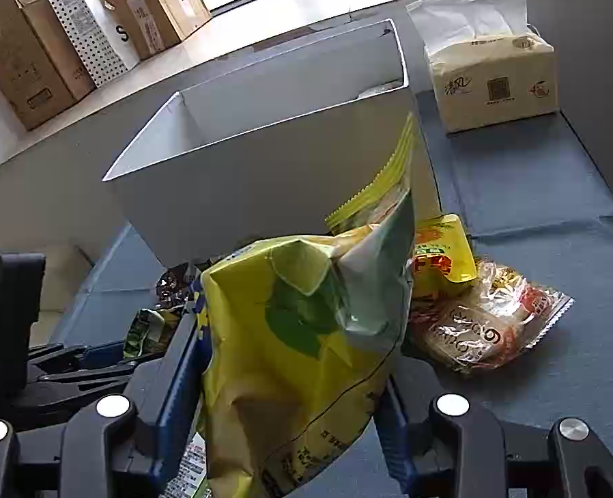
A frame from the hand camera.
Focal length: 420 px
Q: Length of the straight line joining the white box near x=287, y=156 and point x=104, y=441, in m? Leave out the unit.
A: 0.272
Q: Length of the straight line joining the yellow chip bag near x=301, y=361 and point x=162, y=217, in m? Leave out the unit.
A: 0.320
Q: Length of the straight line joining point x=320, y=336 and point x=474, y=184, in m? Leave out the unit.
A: 0.310
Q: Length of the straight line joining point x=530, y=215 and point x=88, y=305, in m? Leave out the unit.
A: 0.460
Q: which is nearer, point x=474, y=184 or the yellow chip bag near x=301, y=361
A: yellow chip bag near x=301, y=361
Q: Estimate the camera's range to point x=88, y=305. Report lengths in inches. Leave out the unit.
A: 17.2
